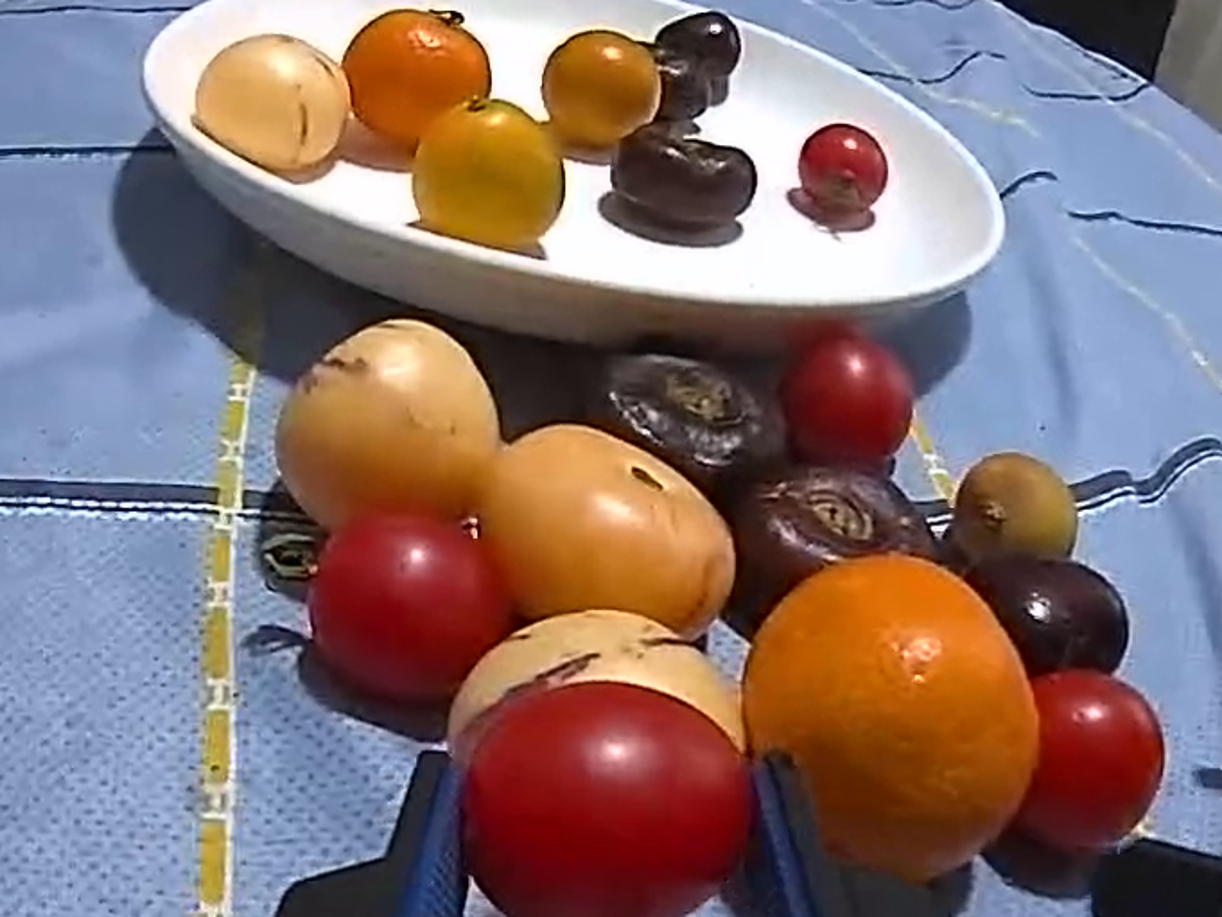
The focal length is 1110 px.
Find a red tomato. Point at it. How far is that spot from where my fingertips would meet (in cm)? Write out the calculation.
Where the fingertips would meet: pixel (599, 804), depth ≈ 13.1 cm
Red tomato: pixel (602, 803), depth ≈ 10.7 cm
Forward = object depth − fingertip depth = 10.7 − 13.1 = -2.4 cm
Right of the fingertips ≈ 0.0 cm
Down from the fingertips ≈ -0.6 cm
Straight-line distance = √(forward² + right² + down²) = √((-2.4)² + 0.0² + (-0.6)²) = 2.5 cm
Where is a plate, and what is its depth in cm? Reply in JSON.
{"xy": [593, 284], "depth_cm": 21.3}
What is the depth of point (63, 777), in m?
0.148
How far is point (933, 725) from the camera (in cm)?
14.2
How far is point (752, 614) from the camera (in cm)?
19.4
